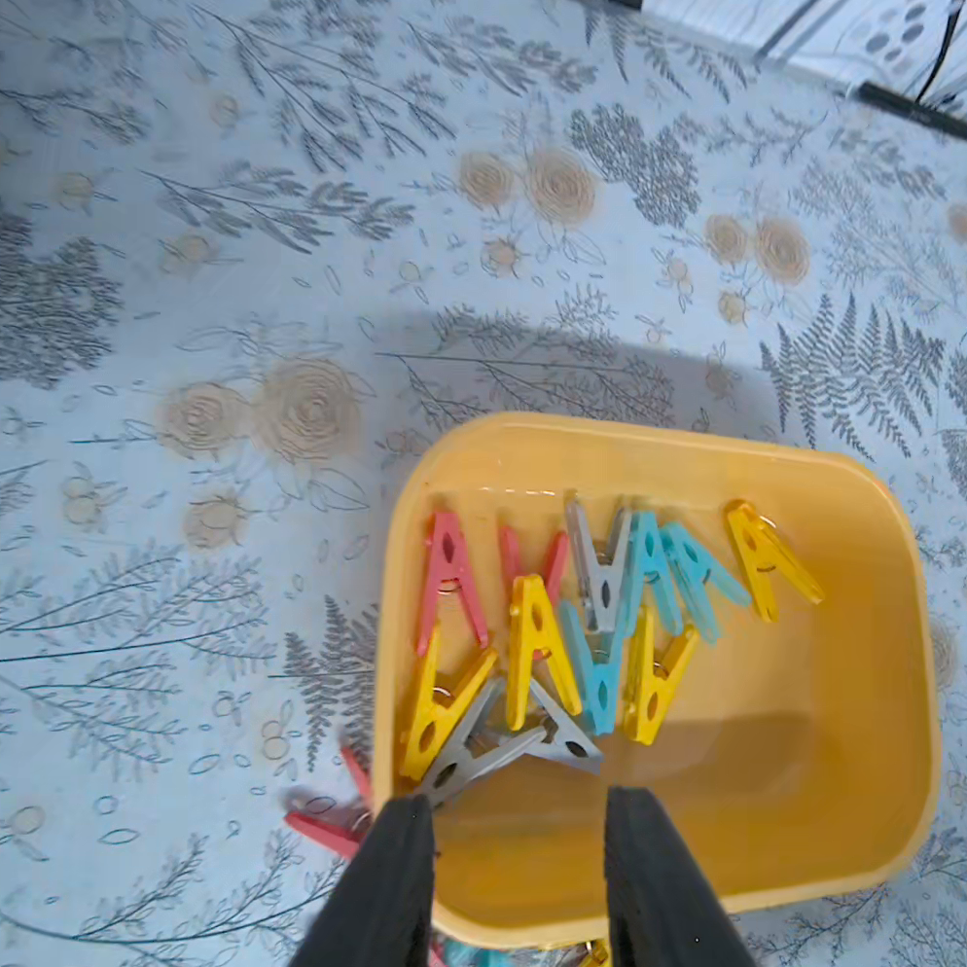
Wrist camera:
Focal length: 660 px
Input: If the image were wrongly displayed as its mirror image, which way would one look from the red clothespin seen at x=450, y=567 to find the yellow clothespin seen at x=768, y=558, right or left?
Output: Left
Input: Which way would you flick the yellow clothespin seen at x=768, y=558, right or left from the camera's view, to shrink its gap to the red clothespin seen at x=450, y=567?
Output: Left
